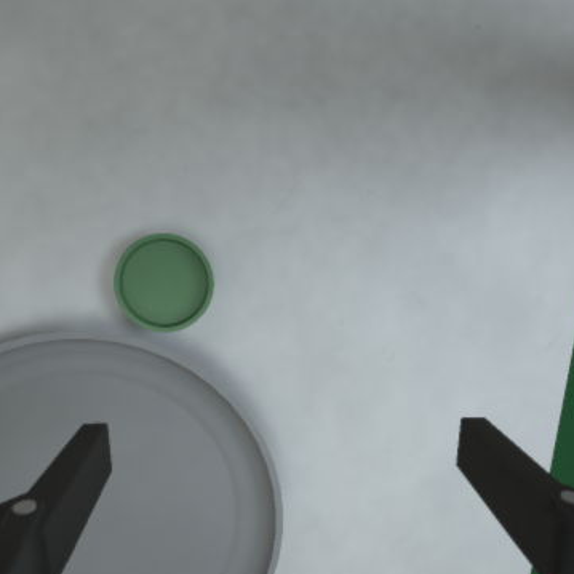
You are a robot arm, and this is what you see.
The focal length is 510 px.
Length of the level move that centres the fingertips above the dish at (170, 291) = 6.1 centimetres
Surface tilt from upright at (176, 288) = 90 deg
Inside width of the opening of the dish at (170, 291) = 5.0 centimetres
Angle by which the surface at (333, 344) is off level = 0 deg
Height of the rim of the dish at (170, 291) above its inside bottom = 0.7 centimetres
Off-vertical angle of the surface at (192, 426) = 88 deg
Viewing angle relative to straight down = 12 deg
